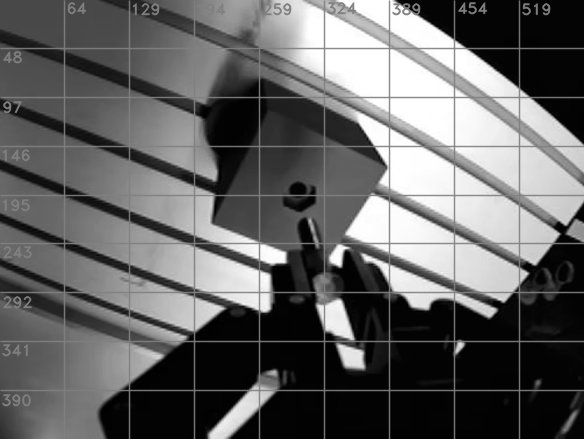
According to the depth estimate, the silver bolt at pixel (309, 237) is 0.189 m from the camera.
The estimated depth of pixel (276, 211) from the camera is 0.251 m.
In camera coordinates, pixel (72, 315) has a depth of 0.370 m.
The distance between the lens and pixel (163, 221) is 0.329 m.
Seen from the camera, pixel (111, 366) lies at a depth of 0.401 m.
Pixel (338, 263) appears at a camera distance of 0.357 m.
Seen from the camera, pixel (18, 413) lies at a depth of 0.442 m.
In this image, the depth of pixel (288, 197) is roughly 0.254 m.
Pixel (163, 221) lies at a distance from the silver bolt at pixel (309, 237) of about 0.174 m.
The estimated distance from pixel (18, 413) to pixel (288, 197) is 0.461 m.
